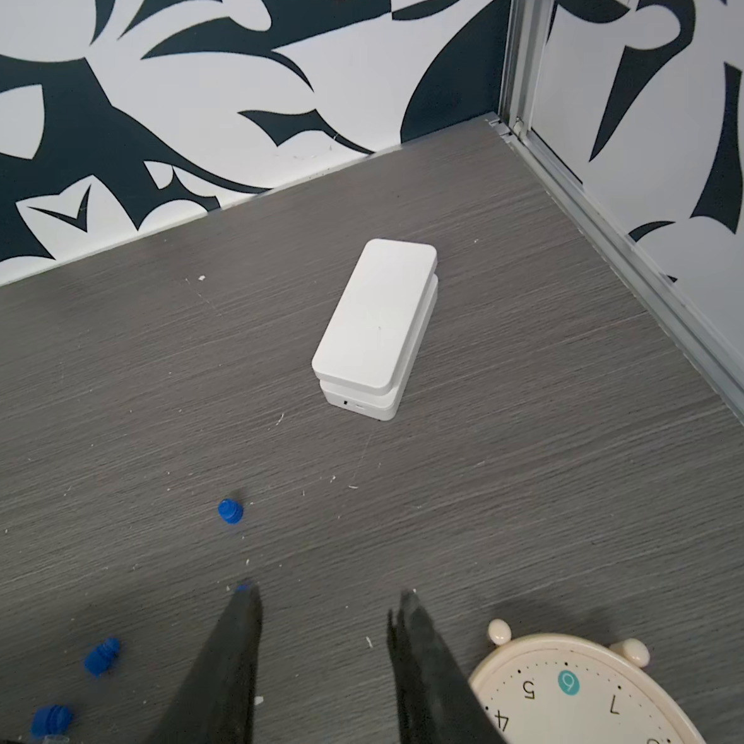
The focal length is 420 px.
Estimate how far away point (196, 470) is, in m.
0.372
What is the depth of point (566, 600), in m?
0.272
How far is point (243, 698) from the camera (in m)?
0.068
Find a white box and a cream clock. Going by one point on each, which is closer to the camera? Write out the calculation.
White box: pixel (373, 327), depth ≈ 34.3 cm
Cream clock: pixel (581, 694), depth ≈ 22.4 cm
Depths: 22.4 < 34.3
Answer: cream clock
